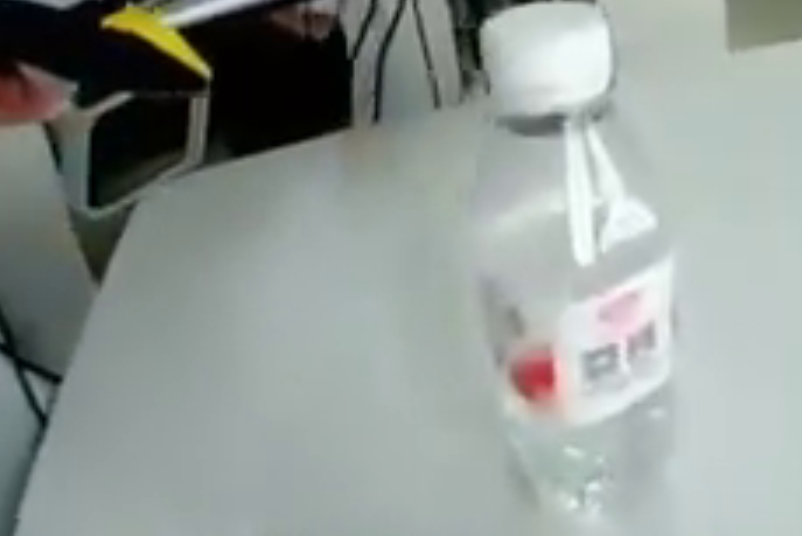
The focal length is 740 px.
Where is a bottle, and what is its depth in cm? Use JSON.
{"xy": [569, 239], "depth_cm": 18.7}
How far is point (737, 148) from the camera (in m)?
0.45
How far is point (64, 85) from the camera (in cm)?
26.1
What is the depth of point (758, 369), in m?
0.30
